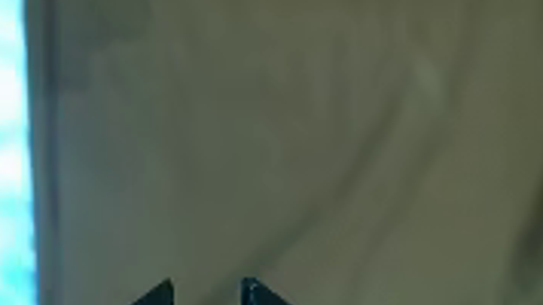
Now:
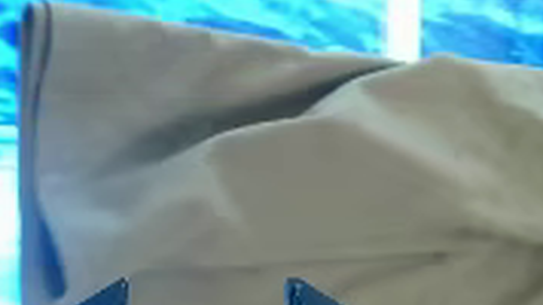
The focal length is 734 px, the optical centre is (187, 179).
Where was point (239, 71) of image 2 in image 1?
out of view
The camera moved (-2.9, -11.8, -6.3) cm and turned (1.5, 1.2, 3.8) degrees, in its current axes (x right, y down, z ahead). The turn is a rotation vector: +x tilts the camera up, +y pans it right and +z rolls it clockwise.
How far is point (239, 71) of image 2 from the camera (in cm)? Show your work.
In image 1: out of view, so can't triangulate
Estimated depth: about 40.2 cm
